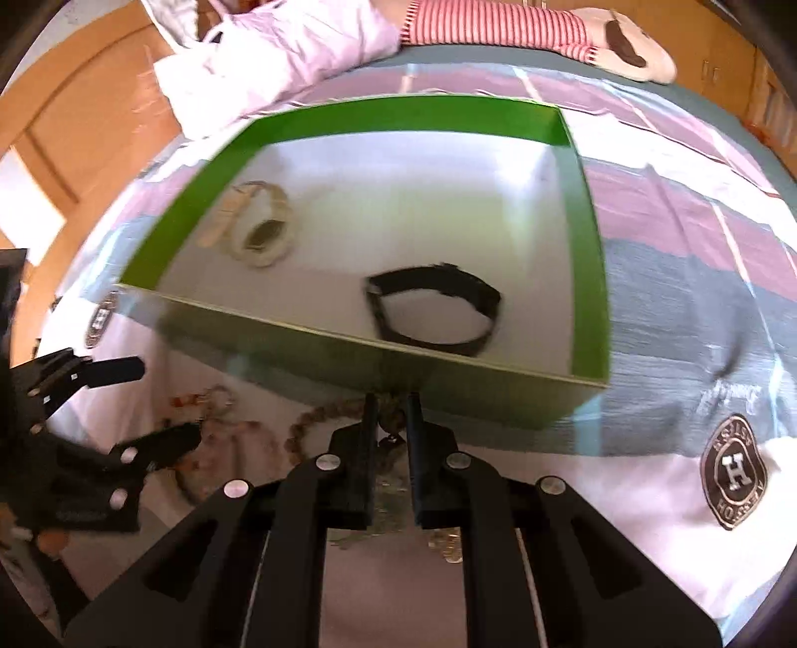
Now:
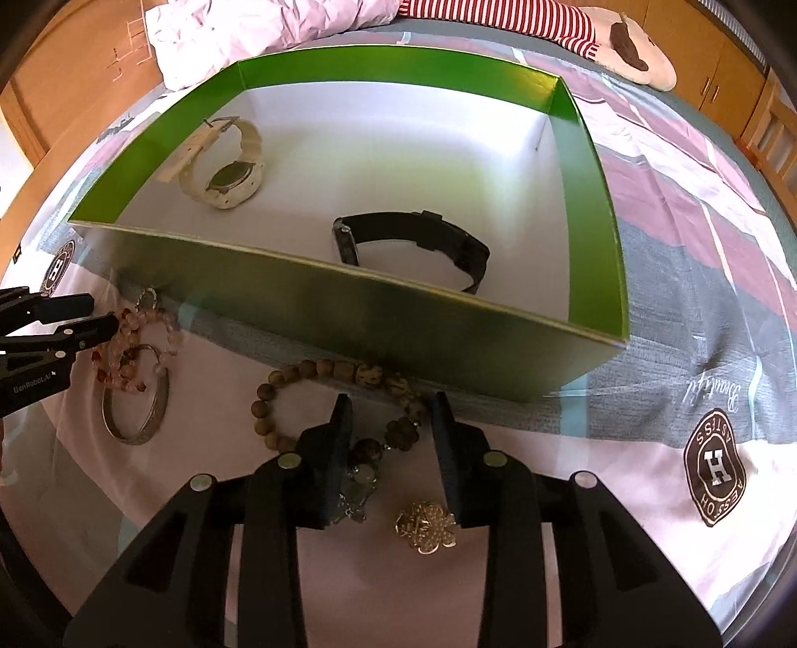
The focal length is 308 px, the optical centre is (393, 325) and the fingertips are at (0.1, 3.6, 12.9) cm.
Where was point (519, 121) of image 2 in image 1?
[526, 154]
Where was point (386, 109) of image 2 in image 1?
[401, 154]
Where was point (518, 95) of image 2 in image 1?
[522, 130]
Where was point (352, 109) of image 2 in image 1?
[370, 157]
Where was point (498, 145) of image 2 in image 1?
[508, 181]
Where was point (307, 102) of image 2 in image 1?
[327, 152]
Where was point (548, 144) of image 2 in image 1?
[553, 175]
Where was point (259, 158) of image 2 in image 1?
[288, 216]
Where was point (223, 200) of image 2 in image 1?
[260, 258]
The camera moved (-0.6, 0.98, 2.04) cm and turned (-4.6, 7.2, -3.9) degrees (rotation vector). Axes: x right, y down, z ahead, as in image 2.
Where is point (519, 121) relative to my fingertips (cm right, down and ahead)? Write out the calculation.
Match in image 1: (526, 154)
Lens distortion: too large to triangulate
Estimated depth ≈ 17.9 cm
Right of the camera ≈ 9.5 cm
Down from the camera ≈ -15.3 cm
Offset = (right, down, depth) - fingertips = (9.5, -15.3, 17.9) - (0.1, 3.6, 12.9) = (9.4, -18.9, 5.0) cm
Is that point where the fingertips would close? no
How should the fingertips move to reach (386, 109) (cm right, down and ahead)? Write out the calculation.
Match in image 1: (401, 154)
Lens distortion: too large to triangulate
Estimated depth ≈ 20.3 cm
Right of the camera ≈ -0.5 cm
Down from the camera ≈ -17.3 cm
Offset = (right, down, depth) - fingertips = (-0.5, -17.3, 20.3) - (0.1, 3.6, 12.9) = (-0.6, -20.9, 7.4) cm
Is that point where the fingertips would close? no
